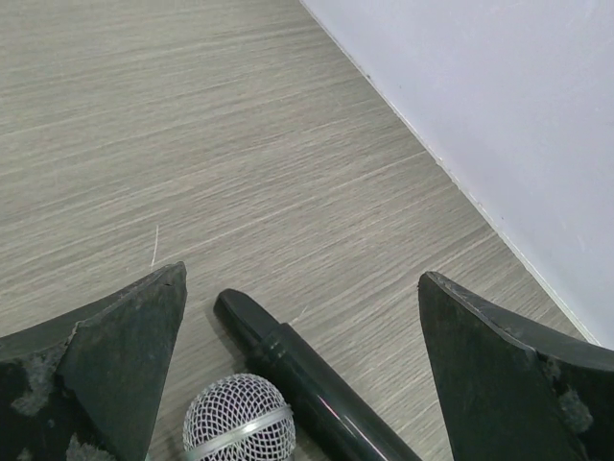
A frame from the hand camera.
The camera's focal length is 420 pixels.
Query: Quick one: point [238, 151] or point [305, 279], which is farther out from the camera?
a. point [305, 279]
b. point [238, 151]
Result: b. point [238, 151]
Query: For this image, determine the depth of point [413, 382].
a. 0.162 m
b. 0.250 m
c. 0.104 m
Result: b. 0.250 m
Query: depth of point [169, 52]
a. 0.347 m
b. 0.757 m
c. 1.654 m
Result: a. 0.347 m
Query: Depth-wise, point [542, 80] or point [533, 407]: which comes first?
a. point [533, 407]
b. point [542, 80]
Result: a. point [533, 407]
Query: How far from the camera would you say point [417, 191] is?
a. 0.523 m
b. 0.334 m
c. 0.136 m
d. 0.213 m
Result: b. 0.334 m
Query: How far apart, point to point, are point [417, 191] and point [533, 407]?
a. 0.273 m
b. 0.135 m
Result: a. 0.273 m
